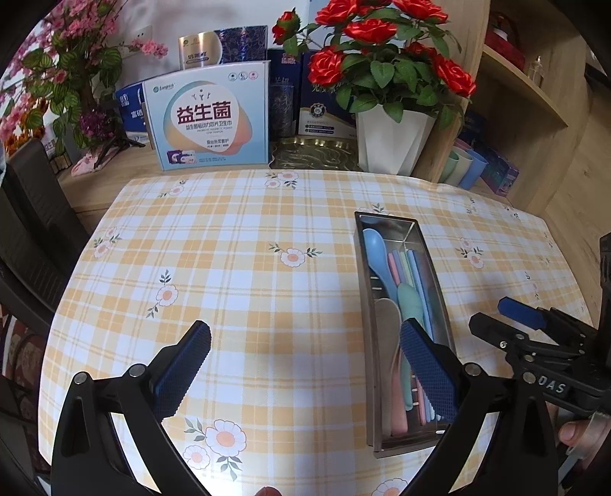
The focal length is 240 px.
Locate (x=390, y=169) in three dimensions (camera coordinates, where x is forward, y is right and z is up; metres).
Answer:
(0.439, 0.177, 0.173)

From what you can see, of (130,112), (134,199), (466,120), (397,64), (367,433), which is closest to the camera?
(367,433)

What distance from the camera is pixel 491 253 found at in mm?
338

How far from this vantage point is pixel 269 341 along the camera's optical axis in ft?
0.745

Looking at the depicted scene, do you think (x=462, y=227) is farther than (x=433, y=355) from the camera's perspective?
Yes

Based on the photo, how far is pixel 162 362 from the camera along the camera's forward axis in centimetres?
7.0

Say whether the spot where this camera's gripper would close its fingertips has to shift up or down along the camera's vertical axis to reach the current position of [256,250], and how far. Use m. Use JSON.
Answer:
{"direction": "up", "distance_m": 0.039}

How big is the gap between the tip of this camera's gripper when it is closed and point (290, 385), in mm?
115

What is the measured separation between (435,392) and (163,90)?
56.8 centimetres

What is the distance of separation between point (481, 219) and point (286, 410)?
1.684 feet

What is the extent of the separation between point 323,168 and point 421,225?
0.249 meters

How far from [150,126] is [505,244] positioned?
2.653 feet

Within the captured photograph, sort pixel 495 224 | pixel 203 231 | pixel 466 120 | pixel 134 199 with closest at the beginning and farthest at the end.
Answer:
1. pixel 203 231
2. pixel 134 199
3. pixel 495 224
4. pixel 466 120

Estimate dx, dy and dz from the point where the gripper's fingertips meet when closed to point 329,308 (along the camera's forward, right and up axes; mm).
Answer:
(127, 29, -26)

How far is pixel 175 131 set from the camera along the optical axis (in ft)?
1.322

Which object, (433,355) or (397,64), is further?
(397,64)

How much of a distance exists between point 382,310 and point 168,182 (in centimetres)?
43.5

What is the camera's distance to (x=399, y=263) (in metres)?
0.297

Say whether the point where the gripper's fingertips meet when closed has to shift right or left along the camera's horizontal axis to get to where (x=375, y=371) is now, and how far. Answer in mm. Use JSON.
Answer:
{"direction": "right", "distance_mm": 62}

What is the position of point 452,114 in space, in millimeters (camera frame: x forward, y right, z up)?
(273, 240, 225)

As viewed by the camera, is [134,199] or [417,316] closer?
[417,316]

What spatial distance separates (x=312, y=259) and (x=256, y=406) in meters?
0.188

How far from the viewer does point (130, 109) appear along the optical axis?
47.9cm

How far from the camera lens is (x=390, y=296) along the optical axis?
25.2 centimetres

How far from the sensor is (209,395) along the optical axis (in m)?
0.183

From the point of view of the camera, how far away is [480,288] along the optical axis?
0.286 meters

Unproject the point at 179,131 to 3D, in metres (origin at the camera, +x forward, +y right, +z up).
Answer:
(0.406, -0.269, 0.264)
